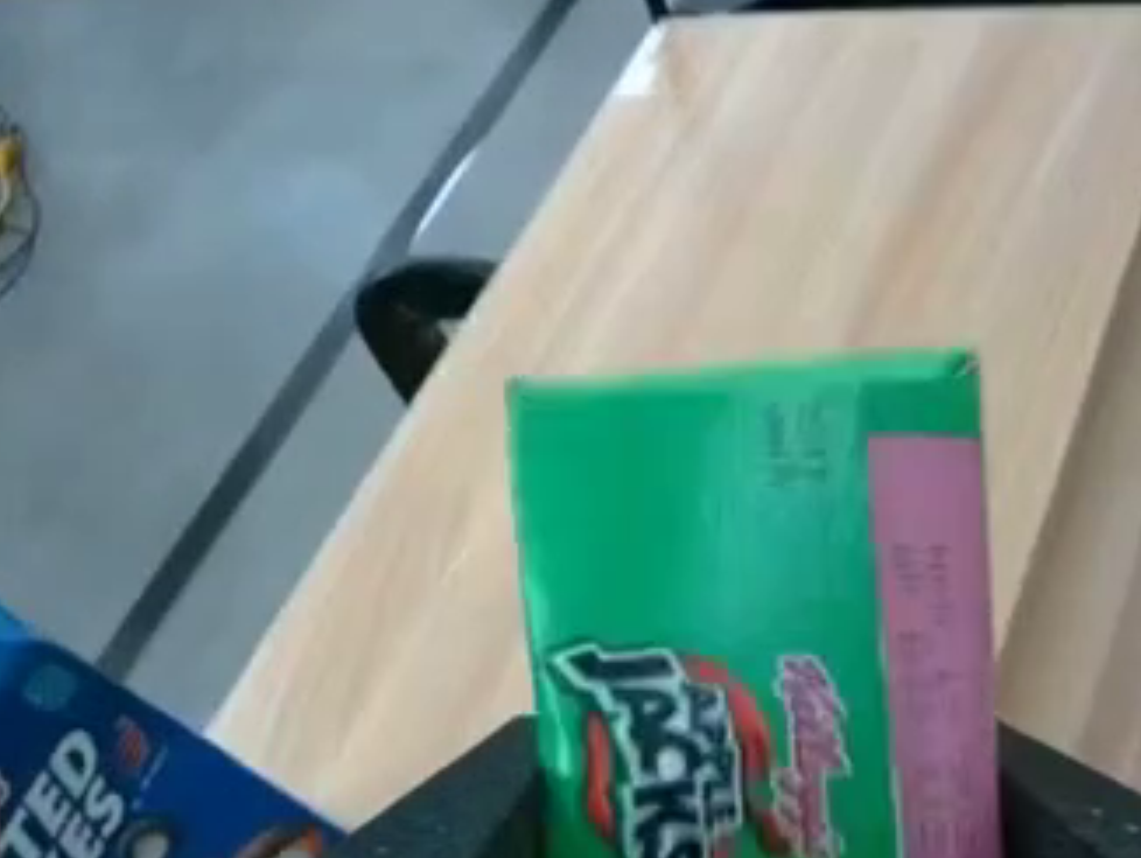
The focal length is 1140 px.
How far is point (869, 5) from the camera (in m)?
0.453
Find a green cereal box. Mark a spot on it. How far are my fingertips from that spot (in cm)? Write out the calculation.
Where the fingertips would meet: at (758, 765), depth ≈ 11.0 cm
Green cereal box: at (750, 502), depth ≈ 8.8 cm
Forward = object depth − fingertip depth = 8.8 − 11.0 = -2.2 cm
Right of the fingertips ≈ -0.3 cm
Down from the fingertips ≈ -2.4 cm
Straight-line distance = √(forward² + right² + down²) = √((-2.2)² + (-0.3)² + (-2.4)²) = 3.3 cm
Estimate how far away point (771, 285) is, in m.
0.335
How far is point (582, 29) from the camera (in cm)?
218.7
